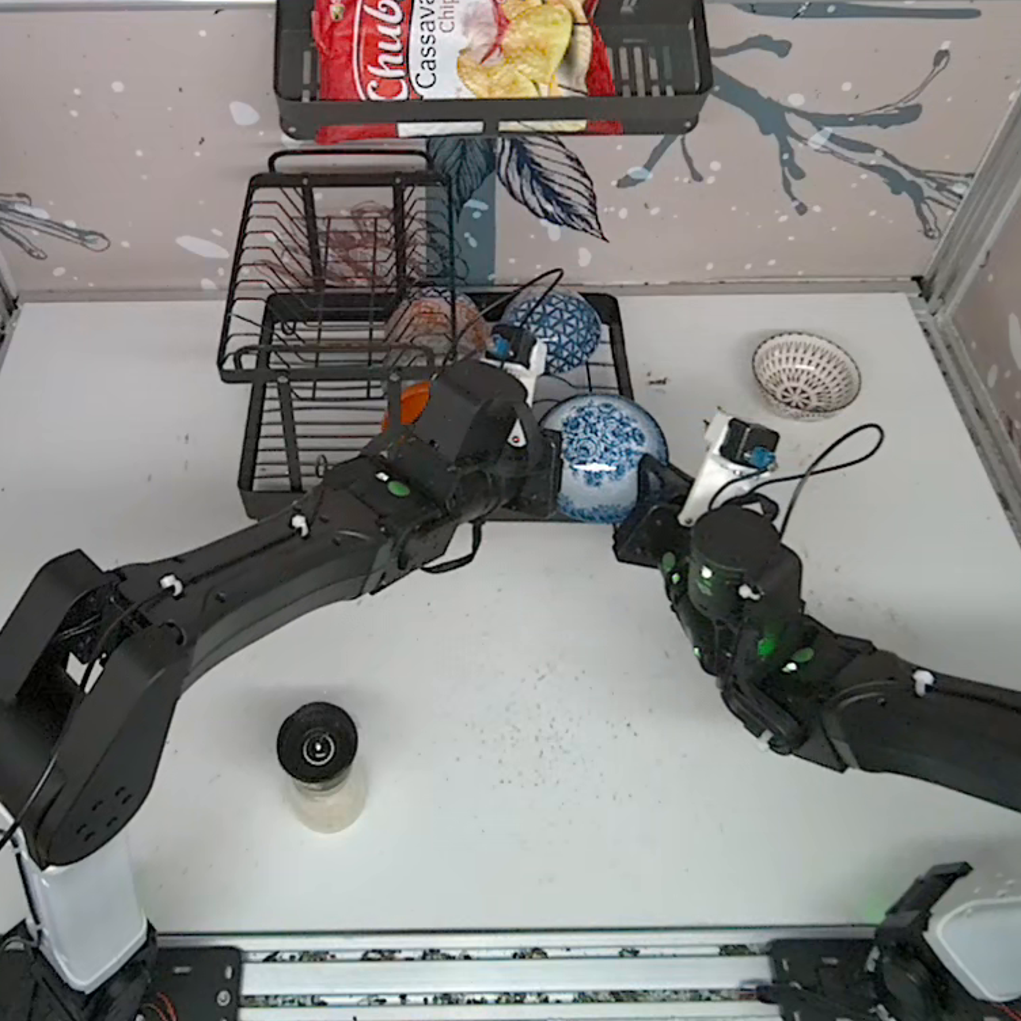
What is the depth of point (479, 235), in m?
1.241
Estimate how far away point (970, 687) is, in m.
0.565
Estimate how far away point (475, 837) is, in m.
0.828
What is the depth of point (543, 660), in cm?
92.8
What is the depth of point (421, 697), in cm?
90.8
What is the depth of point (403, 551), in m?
0.649
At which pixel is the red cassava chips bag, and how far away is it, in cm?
(519, 64), 90.6 cm
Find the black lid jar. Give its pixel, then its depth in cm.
(317, 741), 76.1 cm
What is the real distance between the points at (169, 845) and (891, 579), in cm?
72.7
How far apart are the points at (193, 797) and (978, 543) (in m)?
0.808
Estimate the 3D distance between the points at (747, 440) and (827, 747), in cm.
21.4
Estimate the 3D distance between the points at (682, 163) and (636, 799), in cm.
71.0
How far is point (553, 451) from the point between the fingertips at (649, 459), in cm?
13.4
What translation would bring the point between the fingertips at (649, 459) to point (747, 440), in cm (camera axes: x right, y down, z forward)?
4.1, -2.5, -13.4
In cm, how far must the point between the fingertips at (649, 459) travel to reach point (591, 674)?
21.7
